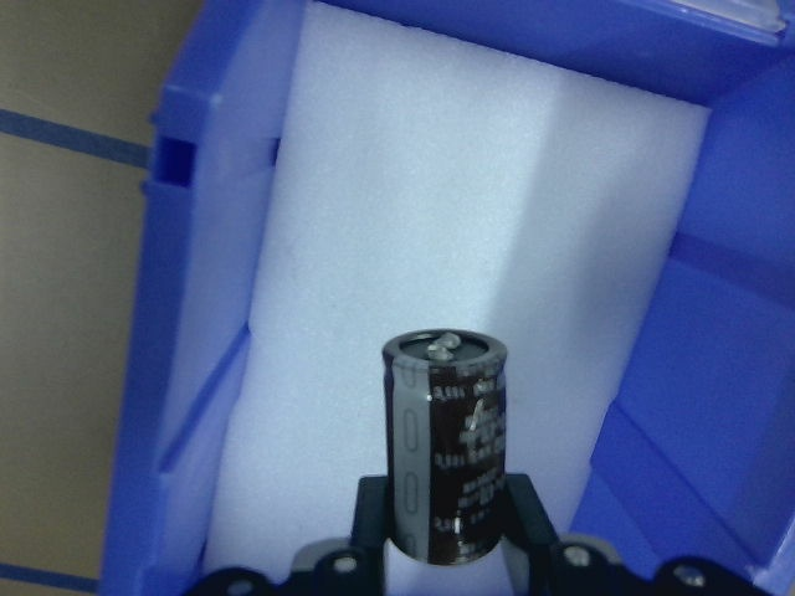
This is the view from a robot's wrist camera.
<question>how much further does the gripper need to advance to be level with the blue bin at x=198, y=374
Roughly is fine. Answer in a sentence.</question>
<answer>Along the tool axis, the blue bin at x=198, y=374 sits beyond the tool tip by 4 cm.</answer>
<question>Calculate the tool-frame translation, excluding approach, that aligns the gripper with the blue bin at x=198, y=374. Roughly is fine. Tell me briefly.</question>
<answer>The gripper should go 8 cm left and 3 cm up.</answer>
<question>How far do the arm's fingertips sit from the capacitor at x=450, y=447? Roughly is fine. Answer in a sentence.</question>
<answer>The capacitor at x=450, y=447 is located 4 cm from the end effector's fingertips.</answer>
